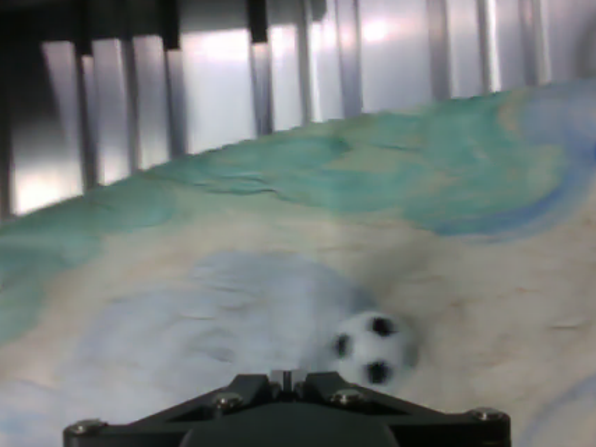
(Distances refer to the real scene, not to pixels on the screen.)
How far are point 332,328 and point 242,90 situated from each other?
112 mm

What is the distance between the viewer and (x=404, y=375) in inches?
10.90

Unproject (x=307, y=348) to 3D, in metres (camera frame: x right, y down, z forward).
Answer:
(0.004, 0.055, 0.278)

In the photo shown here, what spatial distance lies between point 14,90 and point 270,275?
0.141 metres

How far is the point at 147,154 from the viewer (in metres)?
0.280

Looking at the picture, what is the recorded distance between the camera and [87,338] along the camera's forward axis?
0.918ft

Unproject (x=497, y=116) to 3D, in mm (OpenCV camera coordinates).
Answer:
(87, -46, 273)

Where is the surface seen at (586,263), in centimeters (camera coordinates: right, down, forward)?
(12.5, 1.7, 27.3)

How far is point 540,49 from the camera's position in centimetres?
27.3

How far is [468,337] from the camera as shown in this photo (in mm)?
276

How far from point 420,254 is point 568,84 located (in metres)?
0.097

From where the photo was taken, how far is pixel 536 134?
10.73 inches

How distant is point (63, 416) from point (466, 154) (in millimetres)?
211

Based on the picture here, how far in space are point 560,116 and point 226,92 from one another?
0.477 ft

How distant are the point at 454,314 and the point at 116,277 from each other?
14.9 centimetres

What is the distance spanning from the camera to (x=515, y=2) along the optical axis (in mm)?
273

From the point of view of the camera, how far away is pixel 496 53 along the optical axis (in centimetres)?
27.3

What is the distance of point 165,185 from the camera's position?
0.276 m
